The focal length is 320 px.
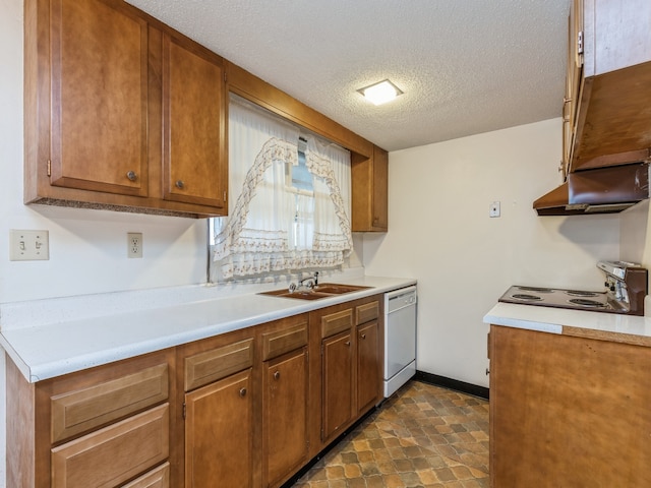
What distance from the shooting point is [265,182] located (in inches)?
89.3

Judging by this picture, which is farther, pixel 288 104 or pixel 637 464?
pixel 288 104

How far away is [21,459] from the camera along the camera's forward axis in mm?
1036

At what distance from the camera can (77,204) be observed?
1359 mm

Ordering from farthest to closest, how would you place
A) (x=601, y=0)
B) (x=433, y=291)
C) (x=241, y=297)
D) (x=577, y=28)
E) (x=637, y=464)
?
(x=433, y=291) > (x=241, y=297) > (x=637, y=464) > (x=577, y=28) > (x=601, y=0)

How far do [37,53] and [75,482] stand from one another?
140 centimetres

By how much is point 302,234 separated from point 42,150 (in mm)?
1726

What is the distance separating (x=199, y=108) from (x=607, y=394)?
2150 millimetres

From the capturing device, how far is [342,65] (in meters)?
1.77

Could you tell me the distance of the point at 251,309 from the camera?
1.65m

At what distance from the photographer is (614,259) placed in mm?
2240

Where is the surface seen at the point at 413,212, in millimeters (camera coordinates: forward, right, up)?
(3176, 861, 303)

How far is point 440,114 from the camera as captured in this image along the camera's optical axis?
2.40 meters

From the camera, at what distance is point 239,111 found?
6.78 ft

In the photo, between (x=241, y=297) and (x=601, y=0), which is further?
(x=241, y=297)

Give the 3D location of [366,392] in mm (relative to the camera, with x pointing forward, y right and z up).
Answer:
(2328, 295, -1069)

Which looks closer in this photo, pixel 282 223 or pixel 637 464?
pixel 637 464

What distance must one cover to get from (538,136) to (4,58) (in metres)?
3.18

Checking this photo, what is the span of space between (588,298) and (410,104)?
66.3 inches

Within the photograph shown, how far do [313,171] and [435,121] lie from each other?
1029mm

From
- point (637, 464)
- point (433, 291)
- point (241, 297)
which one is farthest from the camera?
point (433, 291)

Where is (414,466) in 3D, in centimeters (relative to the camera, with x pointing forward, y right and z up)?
(192, 53, -131)

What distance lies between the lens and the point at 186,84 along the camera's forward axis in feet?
4.93
